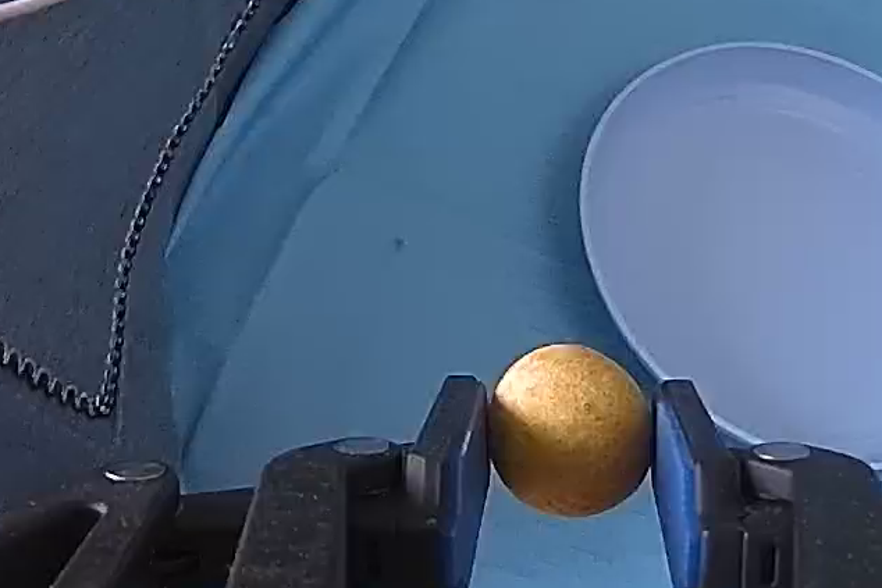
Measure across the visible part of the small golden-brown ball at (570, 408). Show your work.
True size ≈ 2.3 cm
Opposite edges: (570, 344), (570, 517)
Apparent size = 517 − 344 = 173 px
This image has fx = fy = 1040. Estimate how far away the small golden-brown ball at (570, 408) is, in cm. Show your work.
Distance = focal length × true size ÷ apparent size = 1040 × 2.3 ÷ 173 = 13.8 cm
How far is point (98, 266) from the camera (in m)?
0.286
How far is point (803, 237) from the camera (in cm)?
42.0
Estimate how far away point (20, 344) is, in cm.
24.0
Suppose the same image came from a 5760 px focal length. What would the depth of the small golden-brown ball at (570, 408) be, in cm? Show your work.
Distance = focal length × true size ÷ apparent size = 5760 × 2.3 ÷ 173 = 76.6 cm
